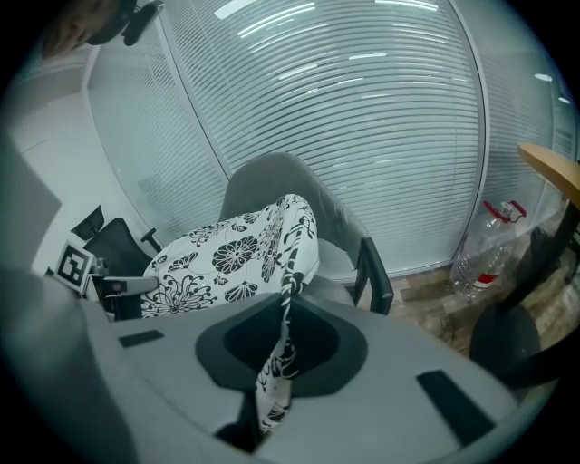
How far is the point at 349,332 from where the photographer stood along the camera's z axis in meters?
0.05

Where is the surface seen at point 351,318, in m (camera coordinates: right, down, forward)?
(0.034, 0.050, 0.065)

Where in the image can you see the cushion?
[231, 254]

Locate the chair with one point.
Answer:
(272, 178)

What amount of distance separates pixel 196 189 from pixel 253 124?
1.478 ft

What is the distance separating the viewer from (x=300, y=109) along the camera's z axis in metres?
0.34

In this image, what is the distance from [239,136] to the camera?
425 mm

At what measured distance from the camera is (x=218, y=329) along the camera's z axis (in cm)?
5.2

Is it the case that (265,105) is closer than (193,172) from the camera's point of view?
Yes

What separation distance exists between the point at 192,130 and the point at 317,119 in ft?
1.59

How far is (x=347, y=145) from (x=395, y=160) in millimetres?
195

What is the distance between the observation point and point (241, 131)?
0.41m

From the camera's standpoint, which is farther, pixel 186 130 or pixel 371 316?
pixel 186 130

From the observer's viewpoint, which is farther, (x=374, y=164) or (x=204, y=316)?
(x=374, y=164)

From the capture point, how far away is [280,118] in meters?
0.37

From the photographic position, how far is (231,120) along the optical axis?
38.5 centimetres

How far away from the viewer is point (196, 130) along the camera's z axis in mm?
407

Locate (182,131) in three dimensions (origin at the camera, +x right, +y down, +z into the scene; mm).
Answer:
(-451, -409, 408)

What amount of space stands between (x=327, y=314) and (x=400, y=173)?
1.952 ft
